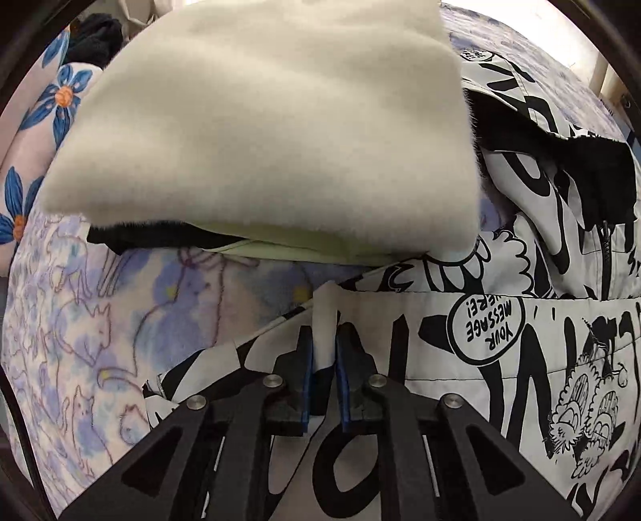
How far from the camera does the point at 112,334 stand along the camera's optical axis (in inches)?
5.51

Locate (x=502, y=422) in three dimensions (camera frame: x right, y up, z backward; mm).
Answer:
(92, -76, -80)

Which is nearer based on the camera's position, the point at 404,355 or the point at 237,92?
the point at 237,92

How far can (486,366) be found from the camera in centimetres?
9.2

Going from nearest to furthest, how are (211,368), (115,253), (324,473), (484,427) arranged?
(484,427) < (324,473) < (211,368) < (115,253)

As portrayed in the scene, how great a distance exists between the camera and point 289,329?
0.364 ft

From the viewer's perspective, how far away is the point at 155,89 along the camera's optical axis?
0.066 metres

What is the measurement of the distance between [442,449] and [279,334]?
0.273 feet

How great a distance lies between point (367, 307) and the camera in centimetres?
11.0

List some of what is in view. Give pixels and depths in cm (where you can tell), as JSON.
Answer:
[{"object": "blue-flowered cloth", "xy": [36, 120]}, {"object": "folded cream fleece garment", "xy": [261, 120], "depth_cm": 6.4}]

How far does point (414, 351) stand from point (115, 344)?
20.5cm

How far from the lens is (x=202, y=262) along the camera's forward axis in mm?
141

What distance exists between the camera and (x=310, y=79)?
67mm

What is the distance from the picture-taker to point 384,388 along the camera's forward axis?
71mm

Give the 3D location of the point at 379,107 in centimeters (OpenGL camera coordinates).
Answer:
(1.9, 5.1, -6.4)

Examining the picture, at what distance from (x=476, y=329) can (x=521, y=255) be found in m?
0.054

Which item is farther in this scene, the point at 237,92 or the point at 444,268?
the point at 444,268

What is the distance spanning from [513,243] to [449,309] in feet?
0.199
